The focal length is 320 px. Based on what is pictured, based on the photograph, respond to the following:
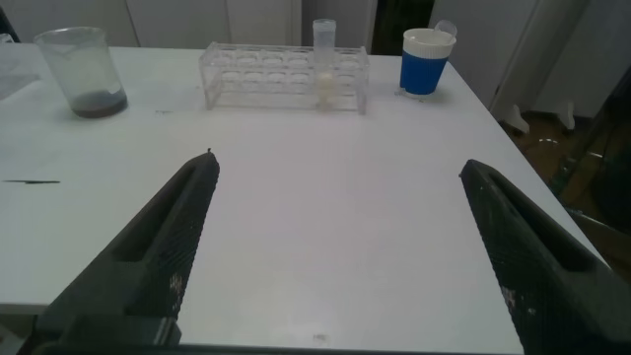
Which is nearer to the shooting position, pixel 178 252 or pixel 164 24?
pixel 178 252

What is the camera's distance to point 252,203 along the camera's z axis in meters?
0.34

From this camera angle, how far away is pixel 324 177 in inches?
14.51

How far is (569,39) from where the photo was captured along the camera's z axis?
1597mm

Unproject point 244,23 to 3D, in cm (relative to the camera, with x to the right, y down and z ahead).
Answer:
(-27.1, -61.6, 124.6)

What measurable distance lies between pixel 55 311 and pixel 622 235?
160.7 centimetres

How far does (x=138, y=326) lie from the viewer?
0.06 m

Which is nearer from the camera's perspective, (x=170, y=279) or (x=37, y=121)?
(x=170, y=279)

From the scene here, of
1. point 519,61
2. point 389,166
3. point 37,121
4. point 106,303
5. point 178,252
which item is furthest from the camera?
point 519,61

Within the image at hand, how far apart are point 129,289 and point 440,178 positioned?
0.36 m

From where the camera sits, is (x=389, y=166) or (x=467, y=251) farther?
(x=389, y=166)

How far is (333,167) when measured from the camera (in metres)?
0.38

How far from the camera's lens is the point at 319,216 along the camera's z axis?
32.5cm

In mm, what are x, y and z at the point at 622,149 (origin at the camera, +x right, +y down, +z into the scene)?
(1261, -128, 1291)

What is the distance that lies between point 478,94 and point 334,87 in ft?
4.67

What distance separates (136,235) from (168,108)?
1.476 ft

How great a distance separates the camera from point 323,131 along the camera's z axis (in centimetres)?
44.0

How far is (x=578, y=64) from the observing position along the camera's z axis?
65.33 inches

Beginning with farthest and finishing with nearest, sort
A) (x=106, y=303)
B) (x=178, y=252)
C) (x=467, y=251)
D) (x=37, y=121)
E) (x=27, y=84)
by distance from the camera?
(x=27, y=84) > (x=37, y=121) > (x=467, y=251) > (x=178, y=252) > (x=106, y=303)

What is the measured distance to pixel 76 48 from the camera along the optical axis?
0.39 meters

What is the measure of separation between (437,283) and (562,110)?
205.1 cm

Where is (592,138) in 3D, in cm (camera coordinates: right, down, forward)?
(84.9, -12.9, 96.4)

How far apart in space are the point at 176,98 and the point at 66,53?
148 mm
